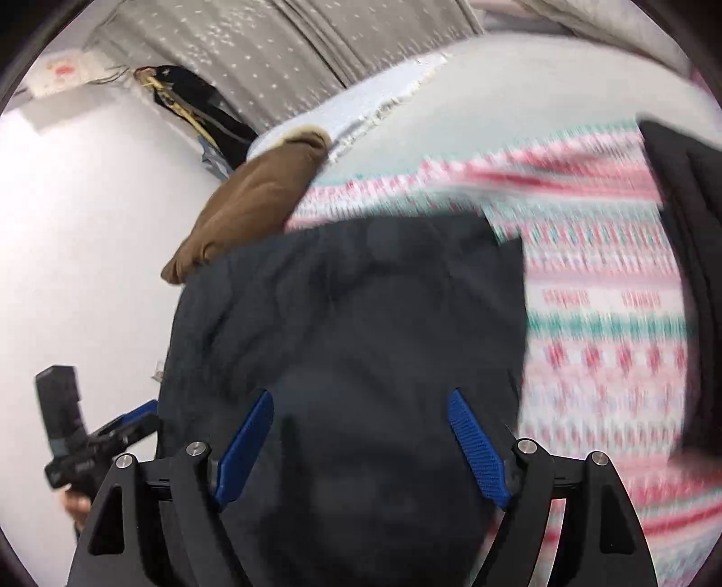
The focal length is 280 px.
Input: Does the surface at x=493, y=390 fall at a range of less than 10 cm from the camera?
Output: Nope
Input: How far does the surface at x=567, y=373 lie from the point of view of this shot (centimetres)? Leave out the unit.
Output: 13.6
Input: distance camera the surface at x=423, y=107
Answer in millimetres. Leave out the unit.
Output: 458
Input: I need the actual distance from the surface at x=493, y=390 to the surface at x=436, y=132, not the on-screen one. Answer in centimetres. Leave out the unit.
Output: 41.7
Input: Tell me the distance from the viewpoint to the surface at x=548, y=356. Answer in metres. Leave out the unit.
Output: 0.148
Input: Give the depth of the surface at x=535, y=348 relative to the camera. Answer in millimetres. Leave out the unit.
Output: 156
